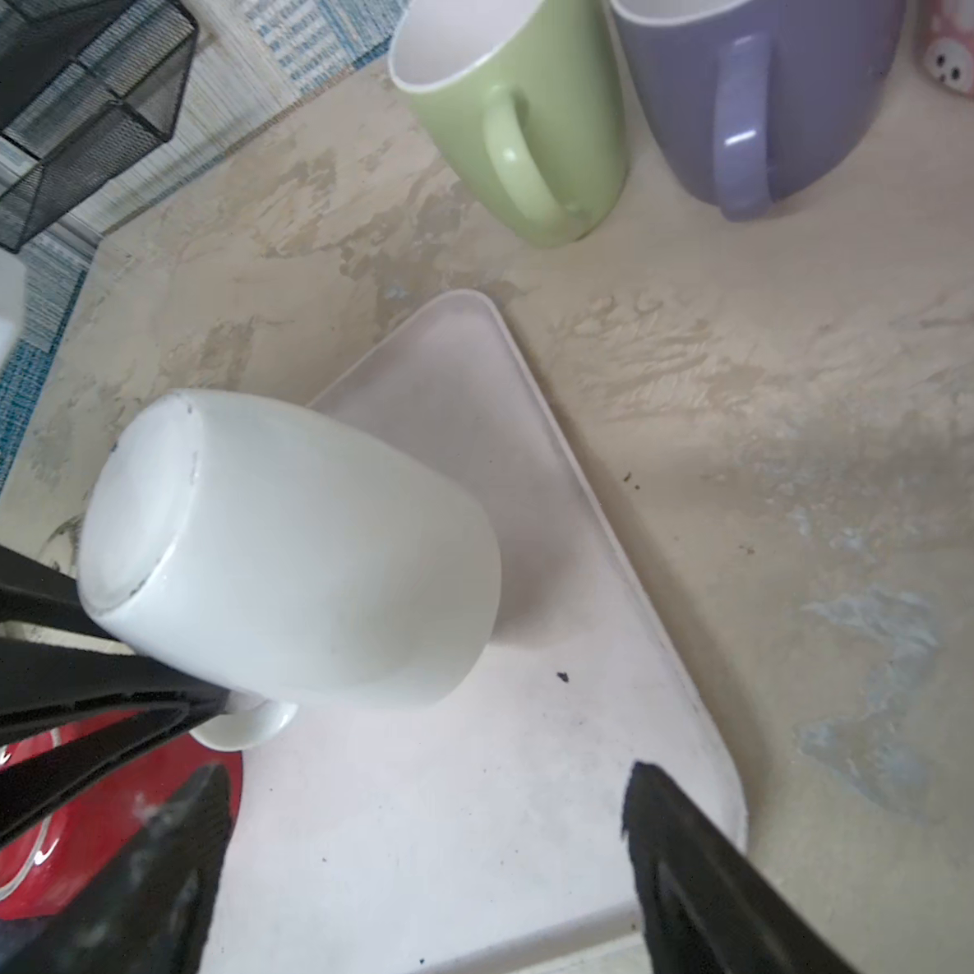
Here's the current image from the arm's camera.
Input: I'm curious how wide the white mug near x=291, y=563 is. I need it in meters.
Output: I'd estimate 0.12 meters.
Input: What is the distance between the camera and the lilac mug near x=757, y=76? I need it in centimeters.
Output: Somewhere near 17 centimeters.
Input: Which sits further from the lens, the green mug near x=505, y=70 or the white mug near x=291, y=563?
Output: I think the green mug.
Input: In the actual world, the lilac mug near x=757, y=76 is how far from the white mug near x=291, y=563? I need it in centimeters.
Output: Somewhere around 19 centimeters.
